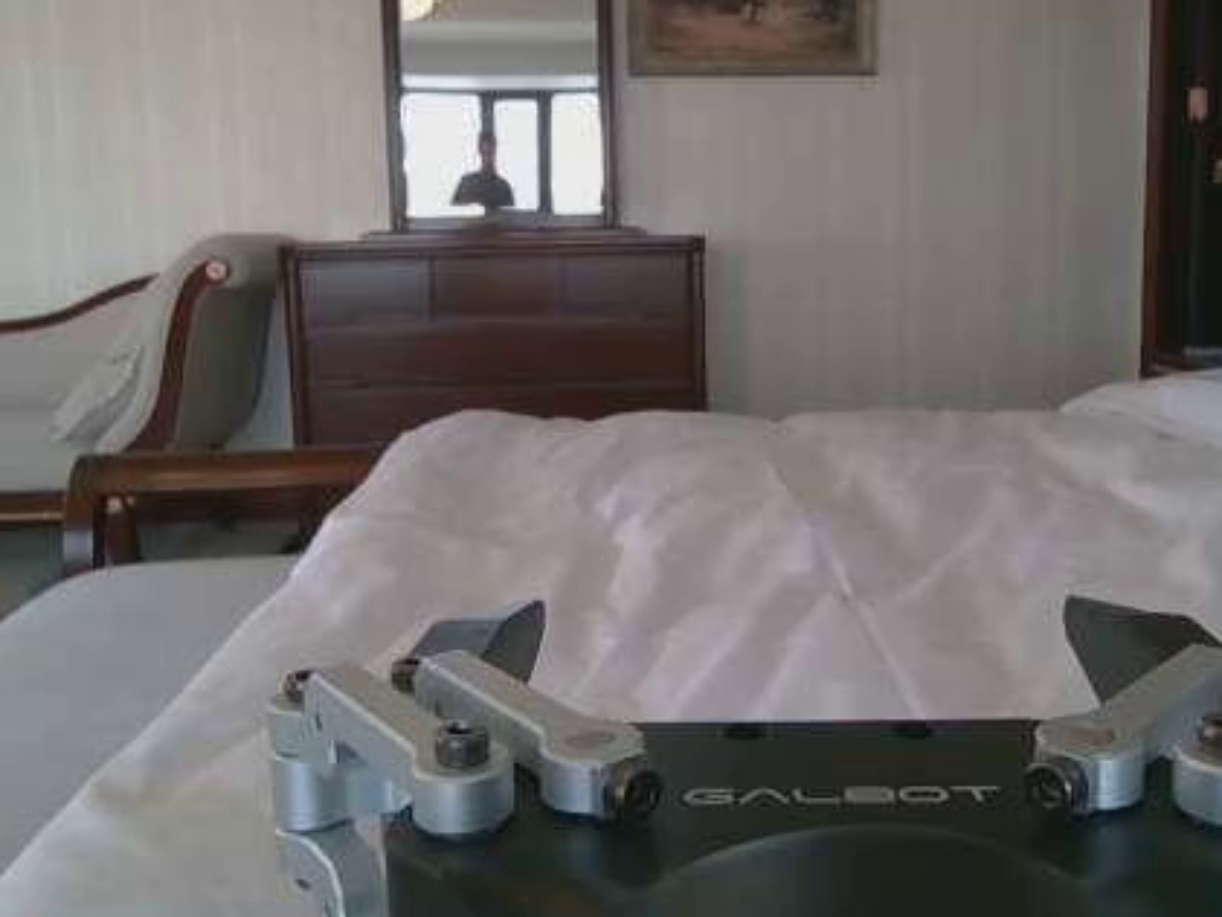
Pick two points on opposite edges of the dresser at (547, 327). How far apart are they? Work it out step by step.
Actual size ≈ 113.8 cm
Edges: (288, 345), (700, 318)
Size in the image = √((700 - 288)² + (345 - 318)²) = 413 px
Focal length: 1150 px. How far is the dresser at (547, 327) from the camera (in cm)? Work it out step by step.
Depth = focal length · actual size / size in the image = 1150 · 113.8 / 413 = 316.9 cm
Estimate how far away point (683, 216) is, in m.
3.74
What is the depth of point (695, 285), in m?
3.27
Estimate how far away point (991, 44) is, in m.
3.82
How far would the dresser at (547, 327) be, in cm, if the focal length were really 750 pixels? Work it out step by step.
Depth = focal length · actual size / size in the image = 750 · 113.8 / 413 = 206.7 cm
